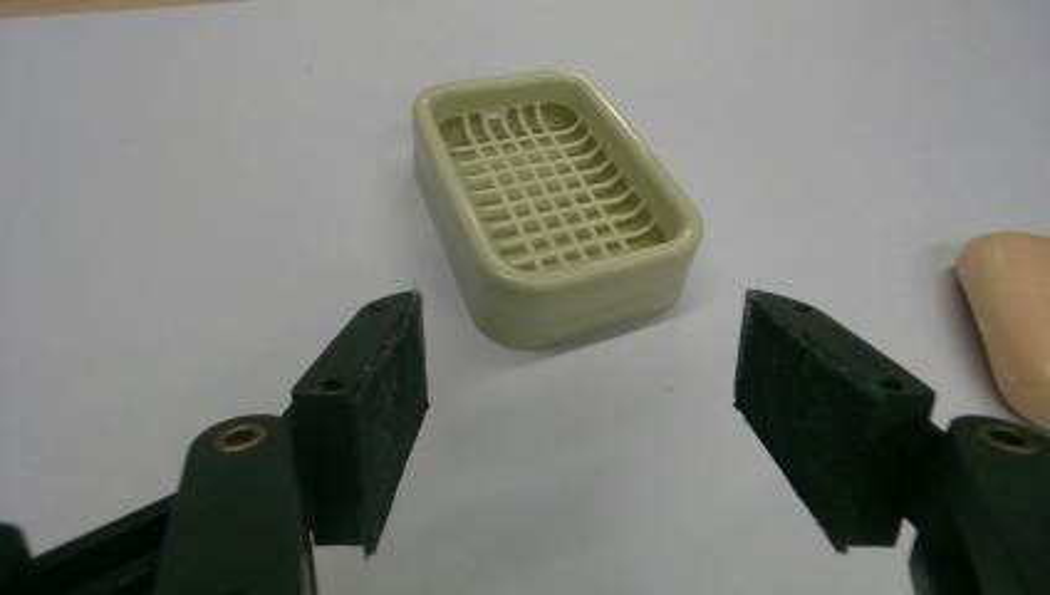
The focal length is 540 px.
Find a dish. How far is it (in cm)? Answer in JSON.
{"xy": [553, 219], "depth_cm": 21.1}
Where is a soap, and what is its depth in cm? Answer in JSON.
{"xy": [1014, 318], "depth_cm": 18.9}
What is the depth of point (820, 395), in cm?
7.7
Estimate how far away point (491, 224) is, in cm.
20.2
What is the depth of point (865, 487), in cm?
7.0
